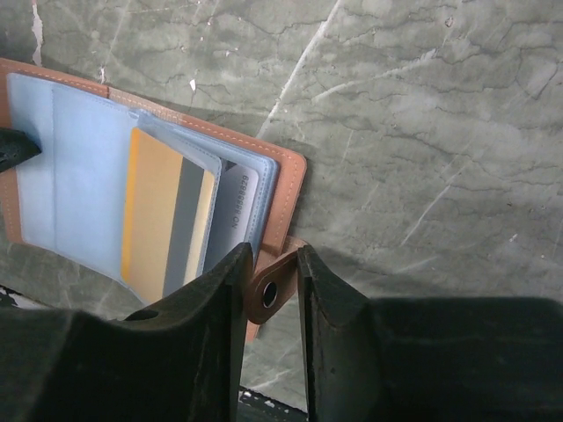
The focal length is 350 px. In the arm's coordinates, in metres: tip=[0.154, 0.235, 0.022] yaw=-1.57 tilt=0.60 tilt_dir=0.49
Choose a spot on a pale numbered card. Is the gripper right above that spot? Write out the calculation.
Pale numbered card: at (237, 207)
Where the gripper would land: (280, 247)
Error right in the picture ≈ -0.021 m
Error up in the picture ≈ 0.015 m
Picture right, in the arm's axes = (cos(yaw), sin(yaw)) = (cos(-1.57), sin(-1.57)) = (0.001, -1.000)
Picture up, in the arm's axes = (-sin(yaw), cos(yaw)) = (1.000, 0.001)
Move = error right * picture right + error up * picture up = -0.021 * (0.001, -1.000) + 0.015 * (1.000, 0.001) = (0.015, 0.021) m
New position = tip + move = (0.154, 0.235) + (0.015, 0.021) = (0.169, 0.256) m
Distance to move = sqrt(0.015^2 + 0.021^2) = 0.026 m
Lined up (within 0.02 m)? 0.026 >= 0.02, so no
